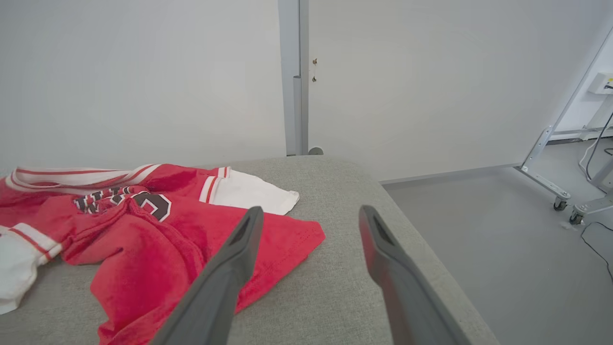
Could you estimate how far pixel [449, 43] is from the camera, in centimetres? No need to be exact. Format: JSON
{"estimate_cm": 64}

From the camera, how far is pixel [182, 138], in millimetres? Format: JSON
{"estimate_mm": 519}

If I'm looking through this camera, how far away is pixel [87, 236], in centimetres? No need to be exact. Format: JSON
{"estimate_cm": 25}

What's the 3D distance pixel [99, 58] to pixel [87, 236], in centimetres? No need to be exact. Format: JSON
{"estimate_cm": 33}

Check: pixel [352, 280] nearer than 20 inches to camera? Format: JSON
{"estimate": true}

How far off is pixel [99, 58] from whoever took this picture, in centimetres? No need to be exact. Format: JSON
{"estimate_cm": 40}

